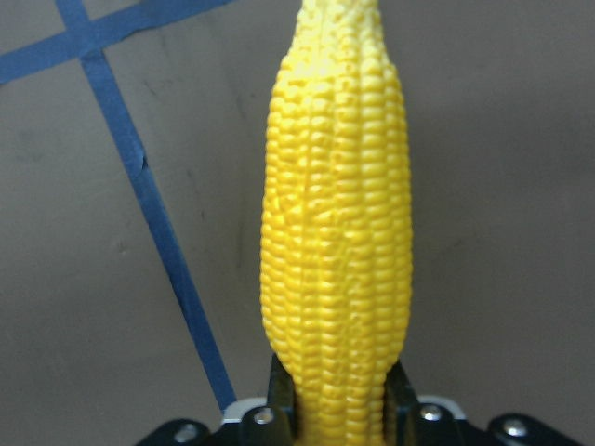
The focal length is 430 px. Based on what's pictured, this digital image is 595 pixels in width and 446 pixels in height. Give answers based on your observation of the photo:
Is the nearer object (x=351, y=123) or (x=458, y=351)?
(x=351, y=123)

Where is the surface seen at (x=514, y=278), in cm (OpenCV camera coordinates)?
(9.0, 2.4, 18.1)

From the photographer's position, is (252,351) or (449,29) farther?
(252,351)

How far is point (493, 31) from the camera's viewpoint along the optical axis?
155mm

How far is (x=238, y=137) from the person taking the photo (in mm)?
172

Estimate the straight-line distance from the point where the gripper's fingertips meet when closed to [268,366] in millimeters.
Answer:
50

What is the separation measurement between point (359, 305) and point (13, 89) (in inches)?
6.32

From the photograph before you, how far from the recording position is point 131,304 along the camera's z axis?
197 mm

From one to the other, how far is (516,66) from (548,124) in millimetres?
25

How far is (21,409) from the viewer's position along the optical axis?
21.8 centimetres

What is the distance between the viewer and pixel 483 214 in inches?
6.86

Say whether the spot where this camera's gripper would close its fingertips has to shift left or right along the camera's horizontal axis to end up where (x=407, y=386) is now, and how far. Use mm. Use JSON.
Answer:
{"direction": "right", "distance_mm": 20}

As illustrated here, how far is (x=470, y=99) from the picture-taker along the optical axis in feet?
0.532

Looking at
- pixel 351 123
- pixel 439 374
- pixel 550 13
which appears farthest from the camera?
pixel 439 374

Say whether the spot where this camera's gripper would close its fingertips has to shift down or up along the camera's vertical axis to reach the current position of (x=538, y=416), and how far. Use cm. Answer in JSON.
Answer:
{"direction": "down", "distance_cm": 3.2}

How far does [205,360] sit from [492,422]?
13.4cm

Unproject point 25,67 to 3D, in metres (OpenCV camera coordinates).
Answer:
(-0.109, -0.061, 0.169)

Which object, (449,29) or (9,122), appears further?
(9,122)

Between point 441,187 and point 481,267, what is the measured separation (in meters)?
0.039

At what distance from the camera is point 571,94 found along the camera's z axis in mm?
159

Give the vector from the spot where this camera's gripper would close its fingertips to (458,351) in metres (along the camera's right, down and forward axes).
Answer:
(0.059, 0.000, 0.032)

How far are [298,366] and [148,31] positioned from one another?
134 millimetres

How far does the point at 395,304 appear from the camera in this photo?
13.4 centimetres

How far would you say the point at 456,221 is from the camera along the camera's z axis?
17.6 cm

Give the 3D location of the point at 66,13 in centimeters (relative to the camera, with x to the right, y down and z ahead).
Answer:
(-8.9, -7.9, 16.2)

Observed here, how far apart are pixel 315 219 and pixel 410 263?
0.036 meters

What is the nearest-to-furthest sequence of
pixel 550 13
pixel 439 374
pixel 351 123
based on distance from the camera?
pixel 351 123
pixel 550 13
pixel 439 374
